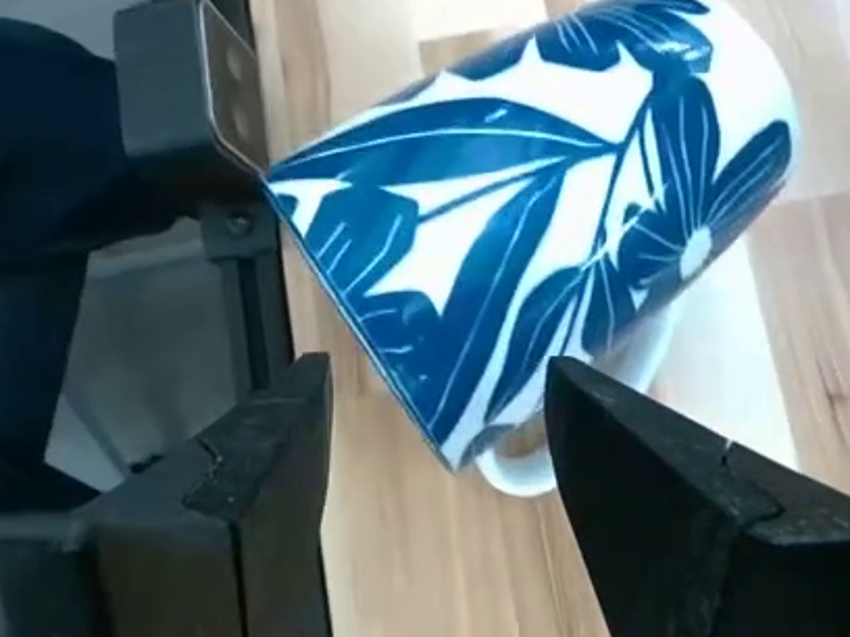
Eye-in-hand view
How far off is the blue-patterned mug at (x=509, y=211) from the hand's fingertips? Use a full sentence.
From the fingertips, the distance to the blue-patterned mug at (x=509, y=211) comes to 32 millimeters.

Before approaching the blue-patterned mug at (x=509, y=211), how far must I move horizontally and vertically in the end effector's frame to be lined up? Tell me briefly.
You'd move 12 millimeters right and 24 millimeters up.

